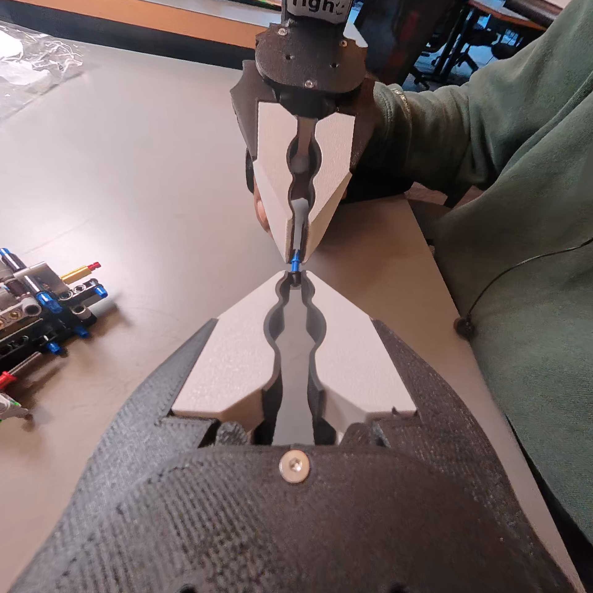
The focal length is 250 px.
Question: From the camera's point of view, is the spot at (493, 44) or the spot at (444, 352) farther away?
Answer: Probably the spot at (493, 44).

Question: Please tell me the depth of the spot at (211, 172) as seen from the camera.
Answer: I'd say 29.7 cm.

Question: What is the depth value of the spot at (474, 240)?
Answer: I'd say 24.3 cm.

